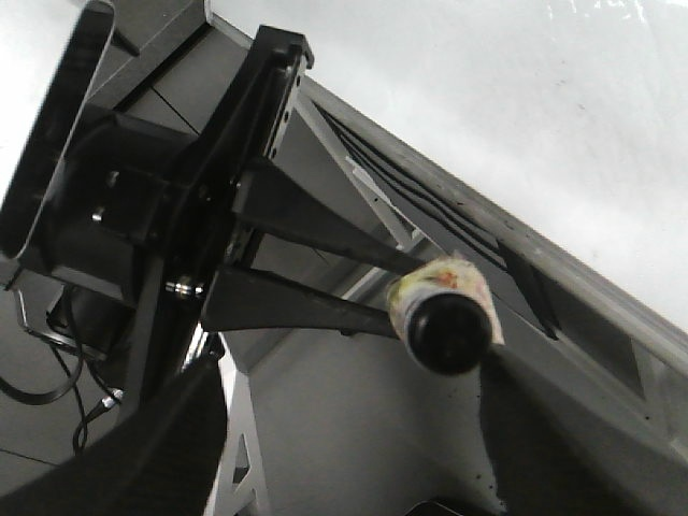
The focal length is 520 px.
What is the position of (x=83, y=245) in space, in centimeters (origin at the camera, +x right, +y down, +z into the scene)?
(-9.0, 0.0, 18.0)

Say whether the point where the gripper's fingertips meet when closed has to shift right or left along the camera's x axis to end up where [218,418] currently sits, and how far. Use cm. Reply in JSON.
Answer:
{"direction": "left", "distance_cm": 2.7}

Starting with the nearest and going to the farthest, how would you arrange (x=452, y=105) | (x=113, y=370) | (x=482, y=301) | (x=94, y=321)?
(x=482, y=301), (x=452, y=105), (x=94, y=321), (x=113, y=370)

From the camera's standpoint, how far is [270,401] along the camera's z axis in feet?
4.841

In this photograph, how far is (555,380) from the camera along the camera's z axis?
3.679 ft

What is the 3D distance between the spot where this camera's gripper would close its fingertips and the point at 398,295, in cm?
2.4

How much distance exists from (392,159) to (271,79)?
0.257m

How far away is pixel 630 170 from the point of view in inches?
10.46

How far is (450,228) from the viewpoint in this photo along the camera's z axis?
0.663 m

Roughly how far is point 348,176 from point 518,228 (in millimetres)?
867

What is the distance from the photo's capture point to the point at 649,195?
0.260m

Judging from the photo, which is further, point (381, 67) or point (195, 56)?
point (195, 56)

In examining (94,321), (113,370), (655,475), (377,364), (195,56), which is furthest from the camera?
(377,364)

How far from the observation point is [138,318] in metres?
0.180

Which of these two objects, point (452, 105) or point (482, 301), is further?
point (452, 105)

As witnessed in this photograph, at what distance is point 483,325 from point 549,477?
3.1cm

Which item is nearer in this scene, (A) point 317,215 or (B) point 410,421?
(A) point 317,215

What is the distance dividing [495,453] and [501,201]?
0.264m

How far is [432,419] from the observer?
121.4 centimetres

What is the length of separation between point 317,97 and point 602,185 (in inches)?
13.79

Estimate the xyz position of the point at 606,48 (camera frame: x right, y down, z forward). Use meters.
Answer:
(0.129, -0.099, 0.265)

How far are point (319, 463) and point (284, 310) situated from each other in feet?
3.999

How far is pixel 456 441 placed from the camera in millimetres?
1160

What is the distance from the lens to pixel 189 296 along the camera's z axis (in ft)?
0.617

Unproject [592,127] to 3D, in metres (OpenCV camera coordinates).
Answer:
(0.129, -0.063, 0.279)

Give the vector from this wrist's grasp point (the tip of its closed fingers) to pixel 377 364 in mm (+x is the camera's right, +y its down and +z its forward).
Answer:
(76, 274, 1245)

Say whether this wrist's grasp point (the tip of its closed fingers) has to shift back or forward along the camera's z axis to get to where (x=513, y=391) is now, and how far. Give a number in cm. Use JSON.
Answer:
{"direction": "back", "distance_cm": 2.4}
